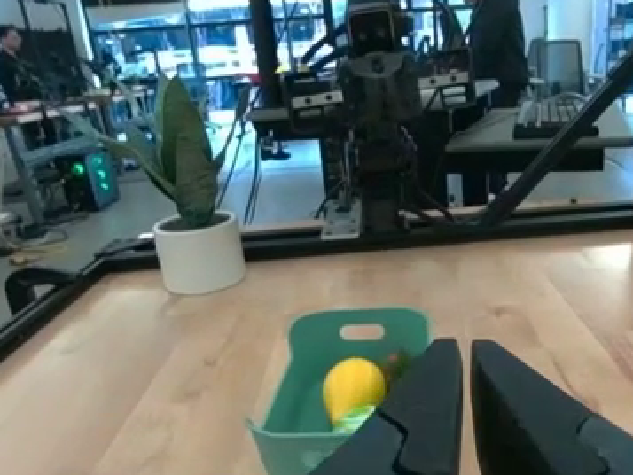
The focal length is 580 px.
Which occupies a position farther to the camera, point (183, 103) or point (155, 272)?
point (155, 272)

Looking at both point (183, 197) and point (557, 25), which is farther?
point (557, 25)

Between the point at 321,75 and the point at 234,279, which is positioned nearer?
the point at 321,75

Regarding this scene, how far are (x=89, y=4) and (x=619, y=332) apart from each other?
500.3 centimetres

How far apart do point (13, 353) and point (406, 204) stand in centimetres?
46.5

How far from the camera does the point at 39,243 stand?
3794 millimetres

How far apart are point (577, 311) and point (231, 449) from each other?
327mm

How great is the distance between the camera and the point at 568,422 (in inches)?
2.60

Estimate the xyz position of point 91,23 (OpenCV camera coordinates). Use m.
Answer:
(-1.638, -1.582, 4.697)

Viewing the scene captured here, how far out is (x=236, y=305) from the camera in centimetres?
63.1

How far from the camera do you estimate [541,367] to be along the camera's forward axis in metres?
0.423

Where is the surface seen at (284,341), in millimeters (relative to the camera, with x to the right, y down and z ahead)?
(-27, 96, 535)

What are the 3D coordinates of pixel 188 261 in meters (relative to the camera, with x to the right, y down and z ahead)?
(-0.137, 0.028, 0.669)

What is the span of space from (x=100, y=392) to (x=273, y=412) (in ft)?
0.634

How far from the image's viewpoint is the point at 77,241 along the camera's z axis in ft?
12.177

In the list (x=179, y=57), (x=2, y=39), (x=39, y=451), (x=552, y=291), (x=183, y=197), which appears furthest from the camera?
(x=179, y=57)

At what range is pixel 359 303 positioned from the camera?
1.940 feet

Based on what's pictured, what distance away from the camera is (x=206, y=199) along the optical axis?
26.59 inches

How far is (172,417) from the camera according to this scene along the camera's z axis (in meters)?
0.442

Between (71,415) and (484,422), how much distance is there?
0.445 meters

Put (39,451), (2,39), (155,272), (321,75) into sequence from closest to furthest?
(39,451)
(321,75)
(155,272)
(2,39)

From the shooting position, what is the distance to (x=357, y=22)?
57.5cm

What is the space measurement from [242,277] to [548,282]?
35.3 cm
